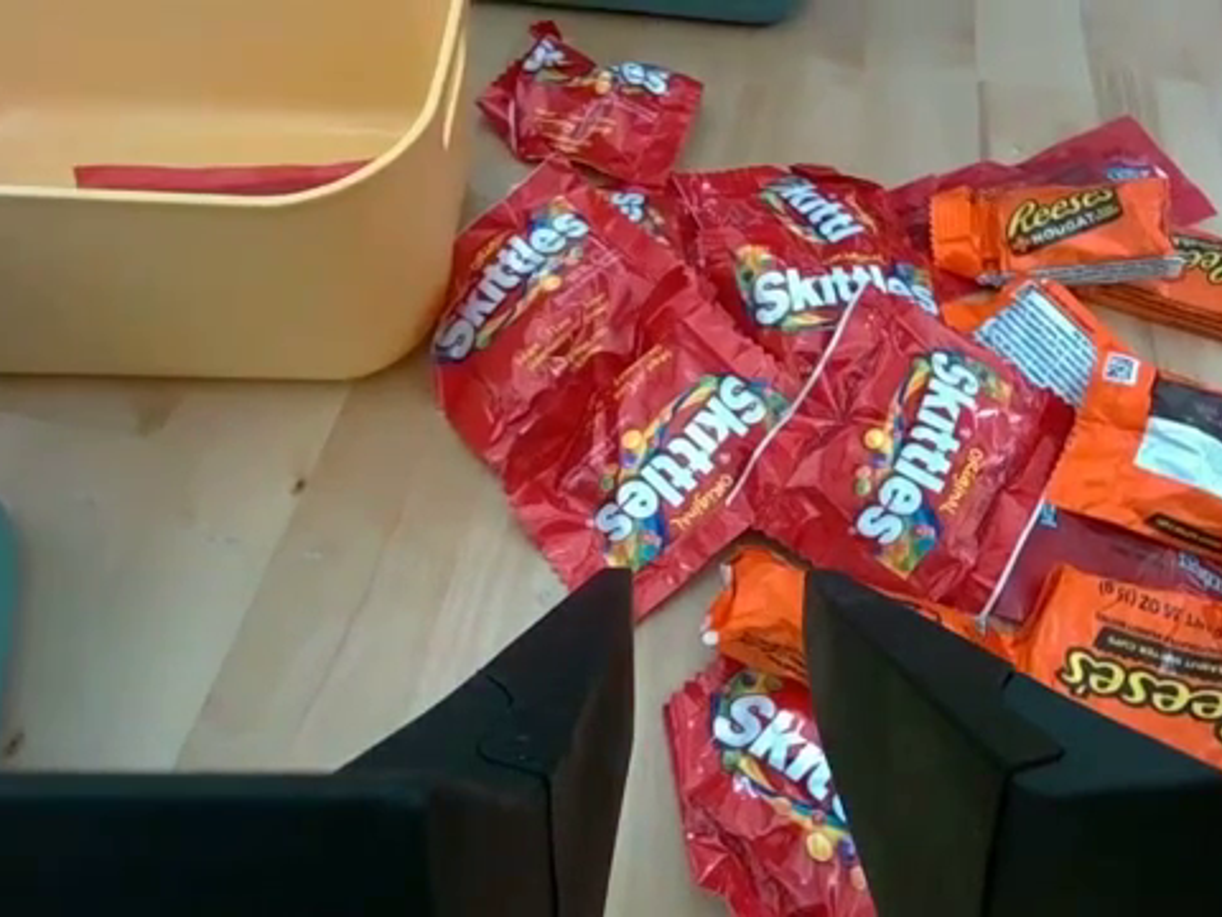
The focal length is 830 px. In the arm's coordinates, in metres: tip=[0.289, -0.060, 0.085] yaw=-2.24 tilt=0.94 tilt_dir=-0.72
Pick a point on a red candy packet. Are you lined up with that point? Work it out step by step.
Red candy packet: pixel (759, 803)
Where the gripper would land if lowered straight down: (676, 773)
Gap right in the picture ≈ 0.017 m
Gap up in the picture ≈ -0.007 m
Picture right, in the arm's axes = (cos(yaw), sin(yaw)) = (cos(-2.24), sin(-2.24)) = (-0.620, -0.784)
Picture up, in the arm's axes = (-sin(yaw), cos(yaw)) = (0.784, -0.620)
Move = gap right × picture right + gap up × picture up = 0.017 × (-0.620, -0.784) + (-0.007) × (0.784, -0.620) = (-0.016, -0.009) m
New position = tip + move = (0.289, -0.060) + (-0.016, -0.009) = (0.273, -0.069) m
Length of the move = √((-0.016)² + (-0.009)²) = 0.018 m
Lined up (within 0.02 m)? 0.018 < 0.02, so yes
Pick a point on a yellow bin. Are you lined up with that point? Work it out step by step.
Yellow bin: pixel (6, 271)
Where the gripper would land if lowered straight down: (676, 773)
Gap right in the picture ≈ -0.155 m
Gap up in the picture ≈ 0.095 m
Picture right, in the arm's axes = (cos(yaw), sin(yaw)) = (cos(-2.24), sin(-2.24)) = (-0.620, -0.784)
Picture up, in the arm's axes = (-sin(yaw), cos(yaw)) = (0.784, -0.620)
Move = gap right × picture right + gap up × picture up = -0.155 × (-0.620, -0.784) + 0.095 × (0.784, -0.620) = (0.171, 0.063) m
New position = tip + move = (0.289, -0.060) + (0.171, 0.063) = (0.460, 0.003) m
Length of the move = √(0.171² + 0.063²) = 0.182 m
Lined up (within 0.02 m)? 0.182 ≥ 0.02, so no
